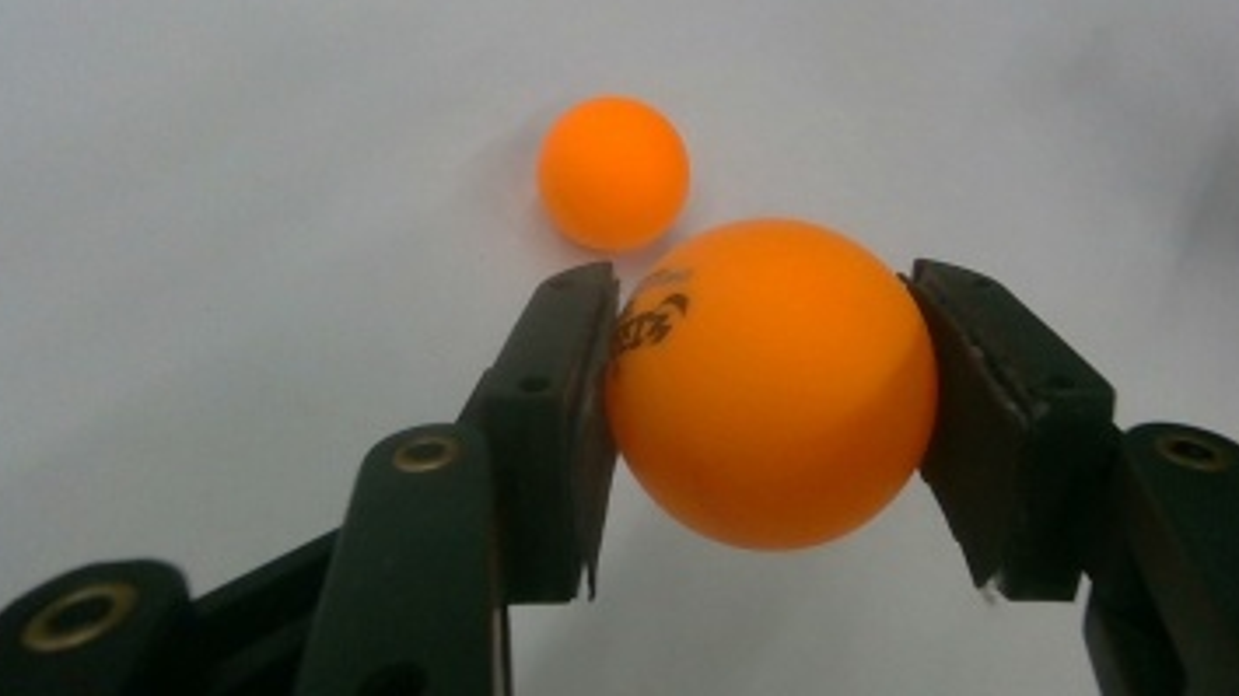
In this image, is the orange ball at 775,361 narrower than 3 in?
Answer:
Yes
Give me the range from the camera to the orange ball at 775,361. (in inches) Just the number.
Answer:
2.7
